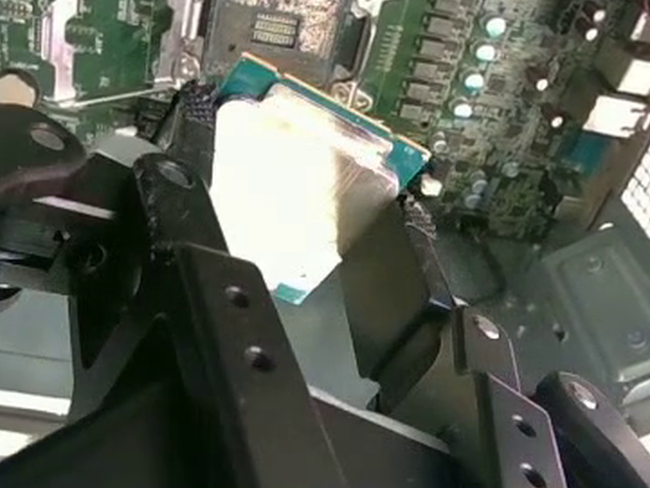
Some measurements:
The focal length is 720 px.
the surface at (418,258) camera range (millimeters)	138
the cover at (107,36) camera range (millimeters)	306
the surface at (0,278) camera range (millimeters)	98
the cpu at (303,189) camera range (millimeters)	147
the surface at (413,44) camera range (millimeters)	319
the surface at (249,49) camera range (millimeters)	311
